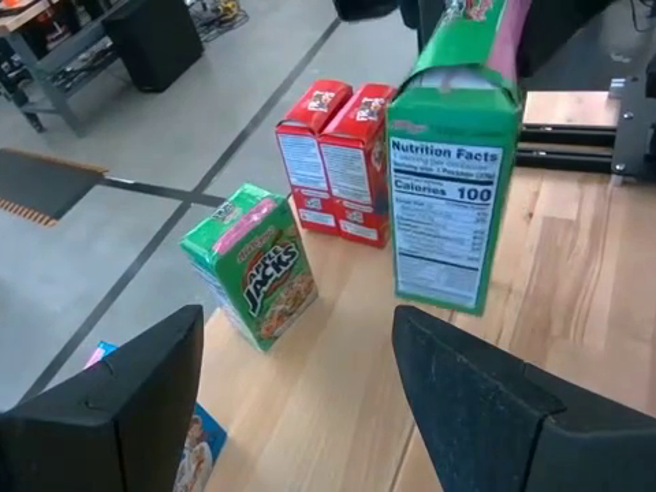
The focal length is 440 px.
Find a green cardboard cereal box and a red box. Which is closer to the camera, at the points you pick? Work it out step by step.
Green cardboard cereal box: pixel (454, 118), depth ≈ 13.2 cm
Red box: pixel (317, 108), depth ≈ 36.2 cm
Compare the depths: 13.2 < 36.2
Answer: green cardboard cereal box
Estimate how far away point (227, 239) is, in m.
0.29
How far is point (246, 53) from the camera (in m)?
3.41
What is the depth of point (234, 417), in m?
0.34
